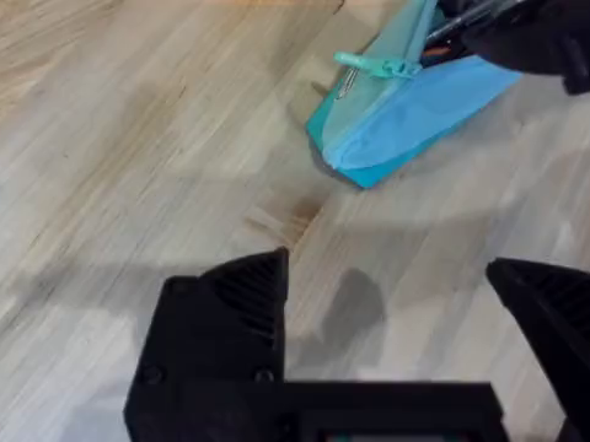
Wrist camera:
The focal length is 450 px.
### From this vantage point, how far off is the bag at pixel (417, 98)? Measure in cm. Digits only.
32.0

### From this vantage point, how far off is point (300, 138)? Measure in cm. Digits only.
37.6

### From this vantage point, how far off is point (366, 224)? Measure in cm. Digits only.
37.8

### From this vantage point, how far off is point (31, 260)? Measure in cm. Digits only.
30.5

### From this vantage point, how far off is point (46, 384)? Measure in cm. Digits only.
29.4

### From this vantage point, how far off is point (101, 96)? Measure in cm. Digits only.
33.8

